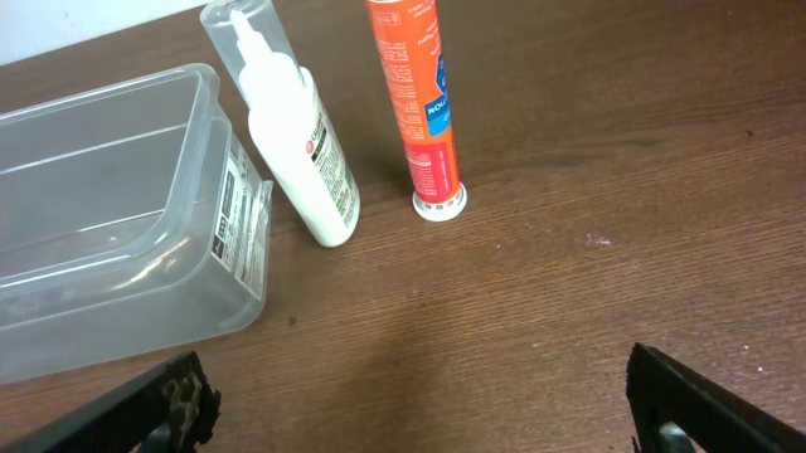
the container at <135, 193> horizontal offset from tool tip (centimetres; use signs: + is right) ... -20
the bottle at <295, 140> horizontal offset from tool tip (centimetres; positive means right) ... -5
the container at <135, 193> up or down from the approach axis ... down
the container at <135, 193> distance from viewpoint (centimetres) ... 30
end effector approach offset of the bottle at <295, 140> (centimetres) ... 13
